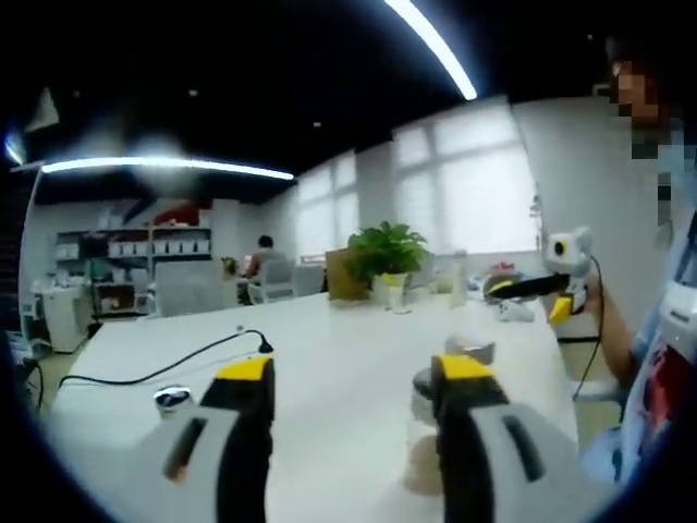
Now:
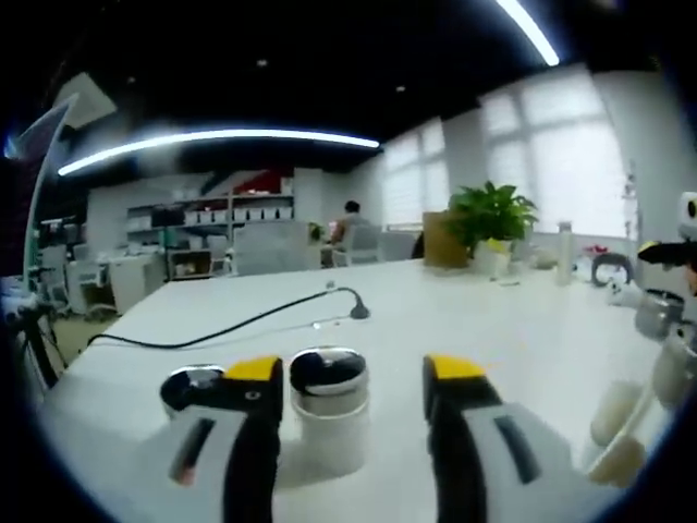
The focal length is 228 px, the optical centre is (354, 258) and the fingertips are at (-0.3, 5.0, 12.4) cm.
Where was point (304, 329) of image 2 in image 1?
[225, 364]
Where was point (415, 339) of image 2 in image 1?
[317, 368]
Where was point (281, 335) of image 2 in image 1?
[210, 368]
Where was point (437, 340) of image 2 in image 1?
[335, 367]
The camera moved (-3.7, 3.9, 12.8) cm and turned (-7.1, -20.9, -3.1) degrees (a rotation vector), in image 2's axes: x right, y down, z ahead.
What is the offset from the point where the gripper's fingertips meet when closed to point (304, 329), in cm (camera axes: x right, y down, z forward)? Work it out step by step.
In image 1: (225, 364)
Lens distortion: too large to triangulate
Estimated depth ≈ 37.1 cm
Right of the camera ≈ -8.6 cm
Down from the camera ≈ 12.2 cm
Offset = (right, down, depth) - fingertips = (-8.6, 12.2, 37.1) - (-0.3, 5.0, 12.4) = (-8.3, 7.2, 24.7) cm
Would the fingertips close on that exact spot? no
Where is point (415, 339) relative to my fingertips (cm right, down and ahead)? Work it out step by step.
In image 1: (317, 368)
Lens distortion: too large to triangulate
Estimated depth ≈ 32.5 cm
Right of the camera ≈ 9.3 cm
Down from the camera ≈ 12.4 cm
Offset = (right, down, depth) - fingertips = (9.3, 12.4, 32.5) - (-0.3, 5.0, 12.4) = (9.6, 7.4, 20.1) cm
Would the fingertips close on that exact spot? no
